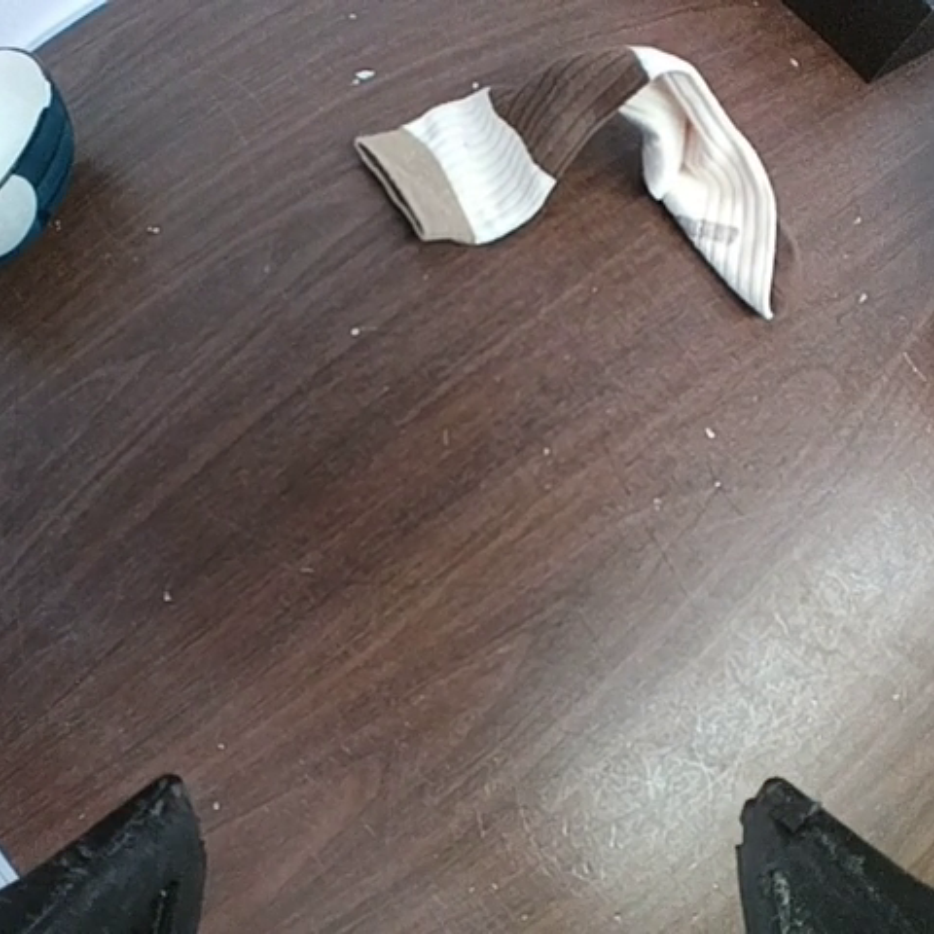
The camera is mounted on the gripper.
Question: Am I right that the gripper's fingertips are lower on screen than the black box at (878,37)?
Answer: Yes

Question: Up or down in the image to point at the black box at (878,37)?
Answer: Up

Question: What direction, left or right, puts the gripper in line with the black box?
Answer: Right

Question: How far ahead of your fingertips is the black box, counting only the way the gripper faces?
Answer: 29.9 cm

